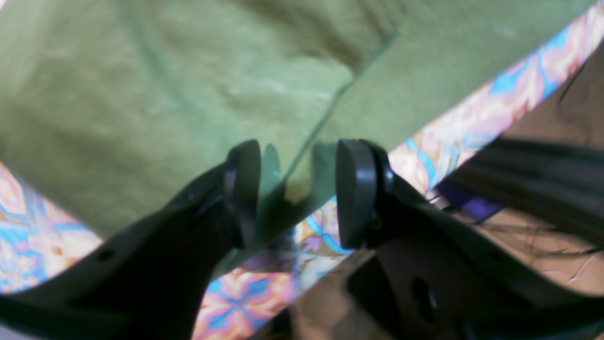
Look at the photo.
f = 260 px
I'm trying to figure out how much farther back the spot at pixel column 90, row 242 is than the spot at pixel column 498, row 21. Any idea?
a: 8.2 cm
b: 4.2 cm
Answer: b
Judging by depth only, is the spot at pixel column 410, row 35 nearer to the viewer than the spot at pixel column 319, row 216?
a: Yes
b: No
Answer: a
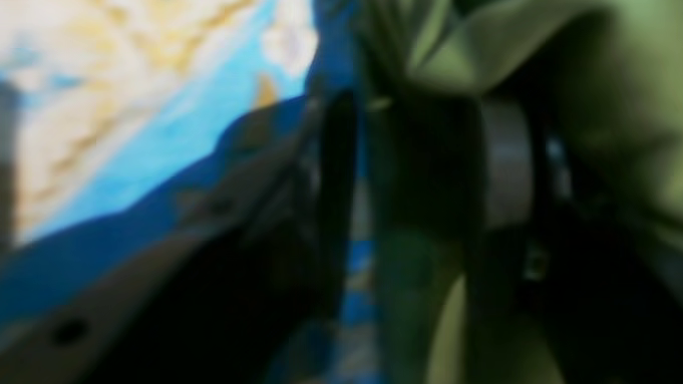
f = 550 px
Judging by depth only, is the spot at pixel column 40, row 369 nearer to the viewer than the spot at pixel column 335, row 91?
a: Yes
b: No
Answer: a
